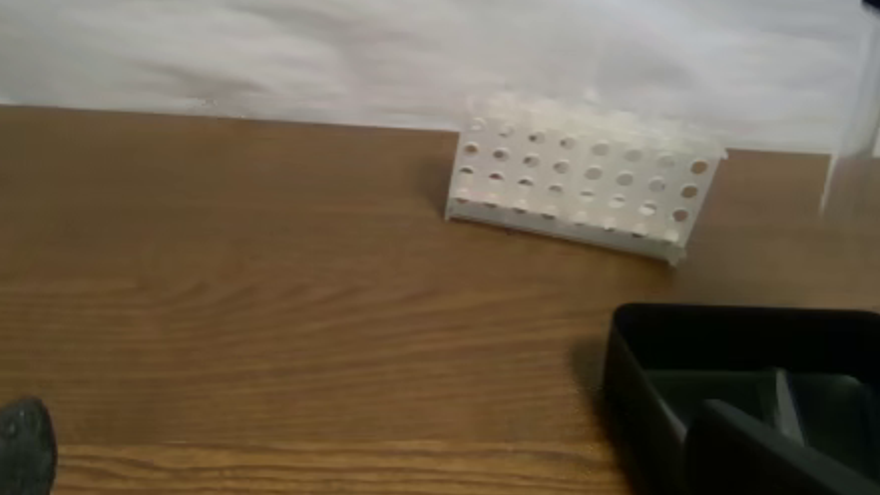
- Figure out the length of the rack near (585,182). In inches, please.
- 7.2 inches.
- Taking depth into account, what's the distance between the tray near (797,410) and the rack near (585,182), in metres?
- 0.199 metres.
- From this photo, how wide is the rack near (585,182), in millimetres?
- 102 millimetres.
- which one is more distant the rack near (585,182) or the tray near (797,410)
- The rack.
